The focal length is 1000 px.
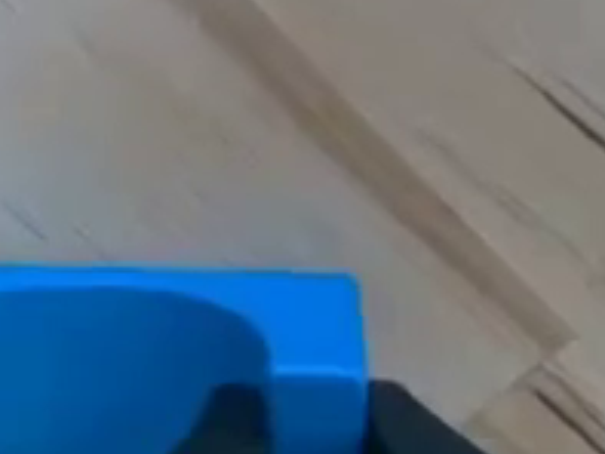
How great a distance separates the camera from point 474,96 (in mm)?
115

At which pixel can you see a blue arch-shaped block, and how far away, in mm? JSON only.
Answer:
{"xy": [38, 409], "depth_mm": 119}

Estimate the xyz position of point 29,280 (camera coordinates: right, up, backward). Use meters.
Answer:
(-0.033, -0.006, -0.116)

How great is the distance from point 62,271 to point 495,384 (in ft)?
0.178

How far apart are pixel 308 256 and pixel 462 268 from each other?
0.018m

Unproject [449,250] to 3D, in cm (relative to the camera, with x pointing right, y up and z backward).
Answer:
(1.7, -0.3, -11.9)

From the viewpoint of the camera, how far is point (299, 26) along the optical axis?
0.372ft

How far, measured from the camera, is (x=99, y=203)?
0.120m

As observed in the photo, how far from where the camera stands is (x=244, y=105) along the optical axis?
0.381 feet

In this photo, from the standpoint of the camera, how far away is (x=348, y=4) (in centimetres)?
11.3

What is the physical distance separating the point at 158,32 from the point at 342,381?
46 mm

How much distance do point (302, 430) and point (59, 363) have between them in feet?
0.122

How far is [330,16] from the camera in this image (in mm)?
113

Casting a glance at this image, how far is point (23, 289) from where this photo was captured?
11.4cm

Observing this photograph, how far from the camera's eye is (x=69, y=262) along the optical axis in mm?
123
